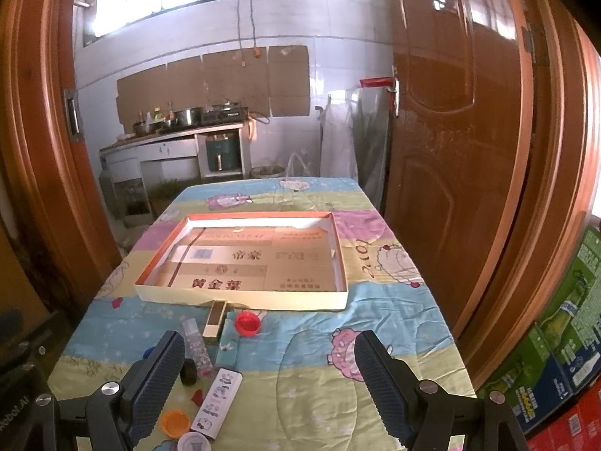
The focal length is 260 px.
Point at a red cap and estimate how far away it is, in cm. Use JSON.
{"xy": [247, 322], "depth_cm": 30.8}
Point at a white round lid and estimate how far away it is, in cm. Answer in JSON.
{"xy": [193, 444], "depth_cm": 19.6}
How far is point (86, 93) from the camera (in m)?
1.73
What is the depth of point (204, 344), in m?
0.28
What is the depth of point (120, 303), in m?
0.36
